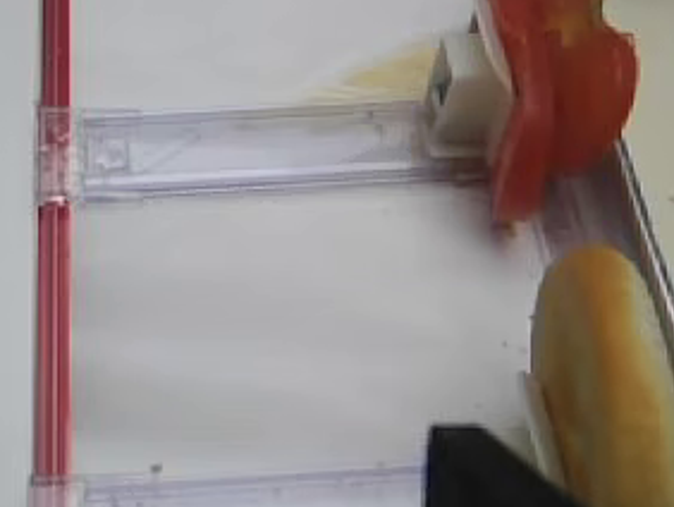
(1) Which one is closer to the lens, the spot at pixel (13, 29) or the spot at pixel (342, 426), in this image? Answer in JSON.
Solution: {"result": "spot at pixel (342, 426)"}
(2) What's the length of the vector from the spot at pixel (500, 391) to the spot at pixel (204, 182) (millimetres)? Answer in JSON.
Solution: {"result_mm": 118}
(3) Which has more distance from the camera: the spot at pixel (397, 123) or the spot at pixel (111, 493)? Answer in JSON.
Solution: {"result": "spot at pixel (397, 123)"}
(4) If you stretched a string from the spot at pixel (342, 426) straight to the spot at pixel (397, 123), how long would it be (millimetres)? Answer in JSON.
Solution: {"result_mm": 118}
(5) The spot at pixel (170, 221) and the spot at pixel (13, 29): distance (millimetres)? Answer in JSON.
Solution: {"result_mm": 105}
